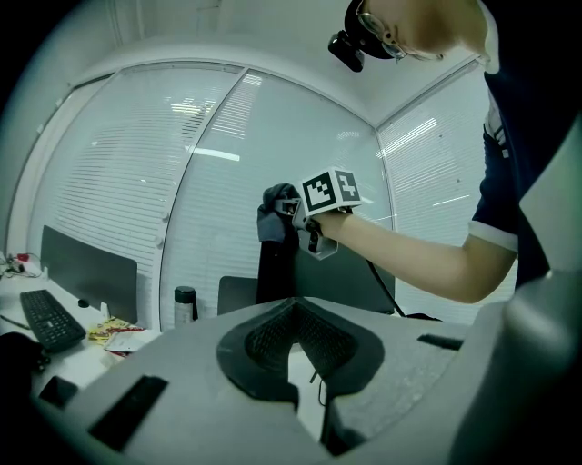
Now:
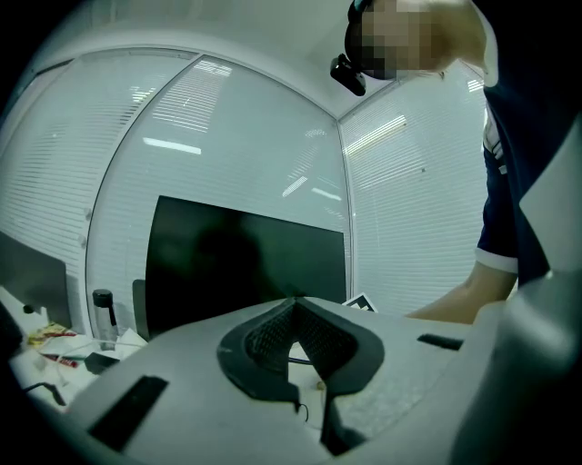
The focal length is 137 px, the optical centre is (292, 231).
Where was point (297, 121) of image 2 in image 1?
[343, 134]
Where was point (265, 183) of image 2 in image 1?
hidden
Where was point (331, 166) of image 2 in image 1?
[374, 176]
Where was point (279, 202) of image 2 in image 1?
hidden
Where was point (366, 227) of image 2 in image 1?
[407, 233]
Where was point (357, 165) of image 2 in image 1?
[398, 174]
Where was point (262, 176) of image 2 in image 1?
hidden
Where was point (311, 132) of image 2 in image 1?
[355, 144]
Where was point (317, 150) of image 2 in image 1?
[362, 161]
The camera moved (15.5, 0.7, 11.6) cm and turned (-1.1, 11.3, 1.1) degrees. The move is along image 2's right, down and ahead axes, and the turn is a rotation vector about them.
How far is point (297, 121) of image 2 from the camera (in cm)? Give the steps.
In image 1: (343, 134)
Lens distortion: too large to triangulate
Depth ≈ 78.8 cm
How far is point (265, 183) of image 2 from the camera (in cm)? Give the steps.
In image 1: hidden, so can't triangulate
Depth ≈ 59.8 cm
